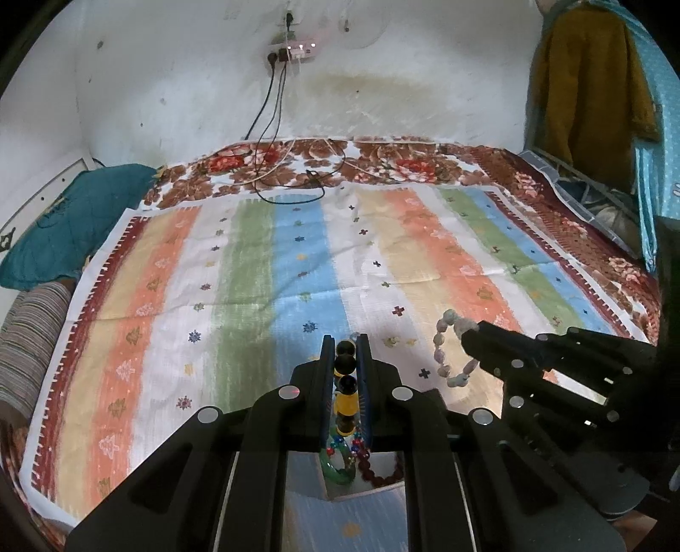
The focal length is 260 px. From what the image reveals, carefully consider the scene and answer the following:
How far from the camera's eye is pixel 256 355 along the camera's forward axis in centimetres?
33.8

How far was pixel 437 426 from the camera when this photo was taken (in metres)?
0.060

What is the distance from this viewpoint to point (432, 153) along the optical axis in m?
0.897

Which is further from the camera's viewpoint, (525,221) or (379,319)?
(525,221)

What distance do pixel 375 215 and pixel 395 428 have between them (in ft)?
1.934

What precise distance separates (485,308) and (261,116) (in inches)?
36.30

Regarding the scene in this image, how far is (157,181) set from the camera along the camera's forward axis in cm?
70.9

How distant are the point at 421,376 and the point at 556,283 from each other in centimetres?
44.8

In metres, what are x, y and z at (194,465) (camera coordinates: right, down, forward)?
(-0.036, 0.044, 0.043)

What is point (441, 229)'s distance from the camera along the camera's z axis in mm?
596

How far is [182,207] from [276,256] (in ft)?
1.336

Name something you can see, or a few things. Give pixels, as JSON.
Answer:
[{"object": "pale bracelet", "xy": [453, 348]}]

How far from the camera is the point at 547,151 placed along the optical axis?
84.4 cm

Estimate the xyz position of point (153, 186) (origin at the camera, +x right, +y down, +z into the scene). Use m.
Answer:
(-0.670, -0.329, 0.691)

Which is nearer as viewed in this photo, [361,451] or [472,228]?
[361,451]

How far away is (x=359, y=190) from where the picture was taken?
2.323ft

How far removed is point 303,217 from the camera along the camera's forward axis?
600 millimetres

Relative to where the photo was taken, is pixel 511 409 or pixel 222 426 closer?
pixel 222 426
